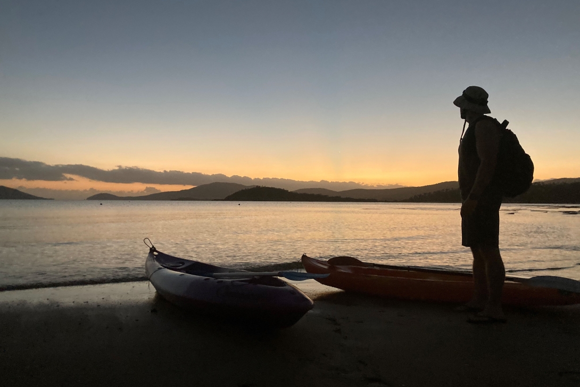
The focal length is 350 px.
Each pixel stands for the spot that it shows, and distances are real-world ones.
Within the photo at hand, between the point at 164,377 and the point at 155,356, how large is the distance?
492 mm

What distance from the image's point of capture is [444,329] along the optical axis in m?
3.68

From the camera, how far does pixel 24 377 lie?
269cm

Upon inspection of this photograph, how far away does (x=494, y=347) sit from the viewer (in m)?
3.18

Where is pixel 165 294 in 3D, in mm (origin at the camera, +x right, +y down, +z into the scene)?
(-1610, 1303, 4562)

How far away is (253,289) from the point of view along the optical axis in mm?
3482

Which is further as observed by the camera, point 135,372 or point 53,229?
point 53,229

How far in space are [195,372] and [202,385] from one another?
238 millimetres

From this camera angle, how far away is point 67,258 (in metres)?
10.1

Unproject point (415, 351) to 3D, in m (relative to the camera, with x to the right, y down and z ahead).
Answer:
(1.12, 1.41, 3.13)

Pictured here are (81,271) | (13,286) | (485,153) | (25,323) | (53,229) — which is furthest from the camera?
(53,229)

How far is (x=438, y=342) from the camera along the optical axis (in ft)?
11.0

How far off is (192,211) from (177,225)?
32941 mm

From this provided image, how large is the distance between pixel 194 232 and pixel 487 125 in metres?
17.7

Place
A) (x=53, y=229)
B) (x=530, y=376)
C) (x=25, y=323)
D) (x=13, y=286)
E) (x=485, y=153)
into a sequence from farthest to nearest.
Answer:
(x=53, y=229)
(x=13, y=286)
(x=25, y=323)
(x=485, y=153)
(x=530, y=376)

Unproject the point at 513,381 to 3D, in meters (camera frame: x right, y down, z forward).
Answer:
(1.62, 1.36, 2.55)

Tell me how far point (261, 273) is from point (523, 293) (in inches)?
127

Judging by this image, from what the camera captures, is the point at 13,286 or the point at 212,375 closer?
the point at 212,375

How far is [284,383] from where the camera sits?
8.30ft

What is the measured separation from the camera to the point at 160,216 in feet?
130

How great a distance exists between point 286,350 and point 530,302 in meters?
3.19

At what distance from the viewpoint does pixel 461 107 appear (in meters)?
3.92

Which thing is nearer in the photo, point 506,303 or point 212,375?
point 212,375
